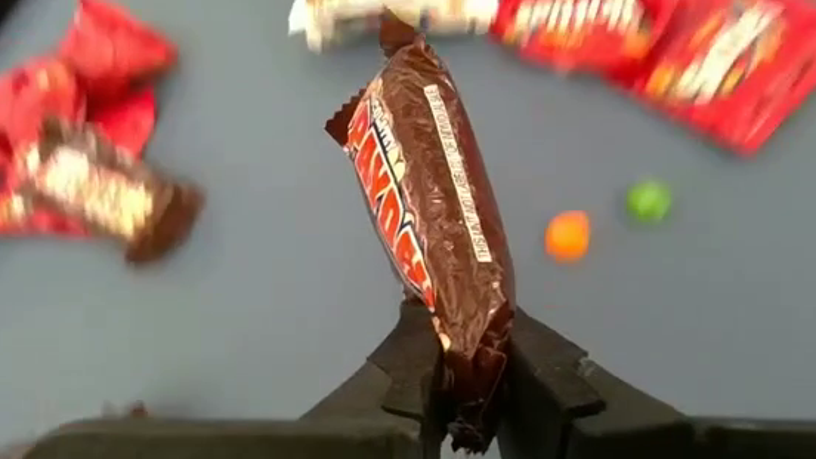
What would you say the width of the orange sweet at (569, 230) is?
(a) 0.015 meters
(b) 0.032 meters
a
Need the farther of the candy bar at (402, 131) and the orange sweet at (569, 230) from the camera.
(a) the orange sweet
(b) the candy bar
a
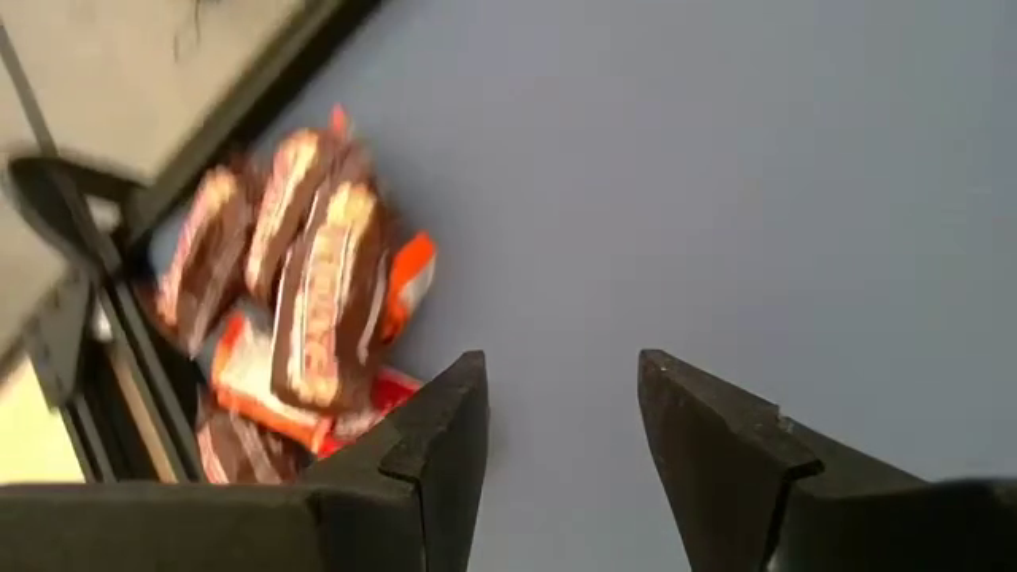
What would you say the width of the brown wrapper at (334, 288) is?
(a) 0.019 meters
(b) 0.077 meters
(c) 0.038 meters
(d) 0.156 meters
c
